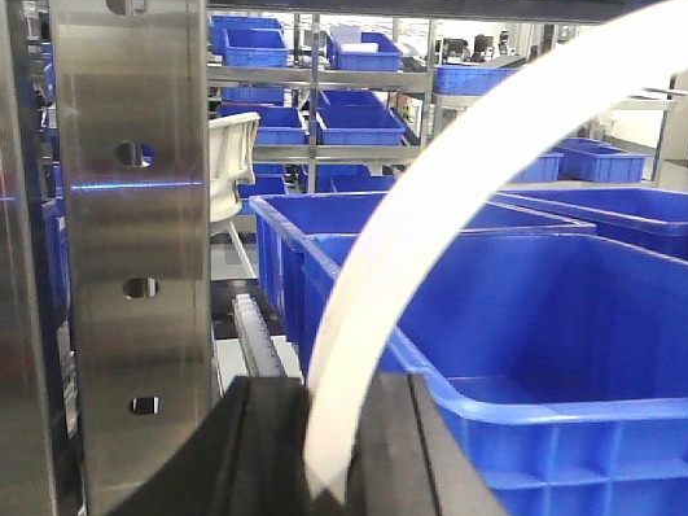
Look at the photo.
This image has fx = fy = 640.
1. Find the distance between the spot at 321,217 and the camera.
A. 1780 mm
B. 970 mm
B. 970 mm
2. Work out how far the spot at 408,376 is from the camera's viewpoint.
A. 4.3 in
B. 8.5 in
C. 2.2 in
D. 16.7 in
A. 4.3 in
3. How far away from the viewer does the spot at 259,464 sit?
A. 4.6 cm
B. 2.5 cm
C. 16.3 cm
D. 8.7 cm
D. 8.7 cm
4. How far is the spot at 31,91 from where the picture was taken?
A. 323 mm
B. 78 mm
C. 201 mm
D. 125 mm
C. 201 mm
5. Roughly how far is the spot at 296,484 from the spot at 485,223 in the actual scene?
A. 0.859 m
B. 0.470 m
A. 0.859 m
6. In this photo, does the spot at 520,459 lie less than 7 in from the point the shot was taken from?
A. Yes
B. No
B. No
